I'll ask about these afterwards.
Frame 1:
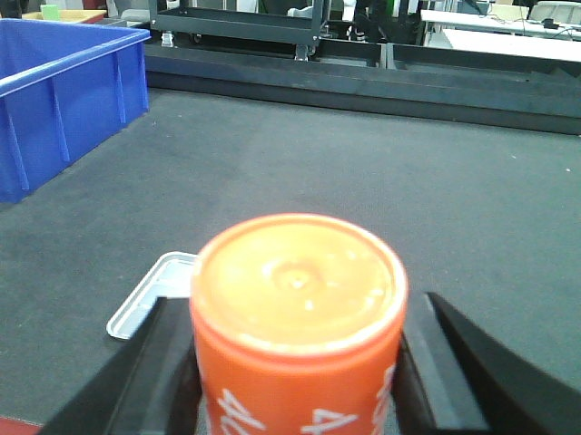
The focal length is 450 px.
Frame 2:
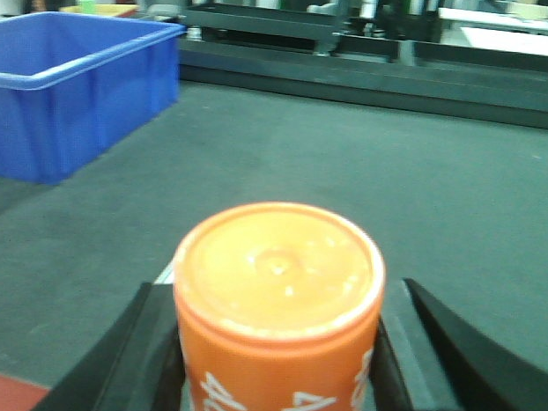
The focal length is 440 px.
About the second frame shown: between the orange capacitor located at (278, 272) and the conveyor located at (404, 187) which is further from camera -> The conveyor
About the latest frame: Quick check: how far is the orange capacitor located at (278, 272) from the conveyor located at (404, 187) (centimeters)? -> 68.9 cm
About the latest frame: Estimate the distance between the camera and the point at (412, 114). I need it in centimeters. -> 104.0 cm
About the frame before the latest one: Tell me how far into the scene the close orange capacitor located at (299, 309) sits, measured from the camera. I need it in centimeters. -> 8.4 cm
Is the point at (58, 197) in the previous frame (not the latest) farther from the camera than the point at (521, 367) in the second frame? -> Yes
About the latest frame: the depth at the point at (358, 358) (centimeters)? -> 8.7 cm
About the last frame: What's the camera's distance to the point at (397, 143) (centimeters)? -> 90.0 cm
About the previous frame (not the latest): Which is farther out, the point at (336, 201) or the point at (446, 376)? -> The point at (336, 201)
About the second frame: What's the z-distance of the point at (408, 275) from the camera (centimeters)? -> 55.1 cm
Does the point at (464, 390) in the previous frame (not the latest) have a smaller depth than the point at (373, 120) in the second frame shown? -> Yes
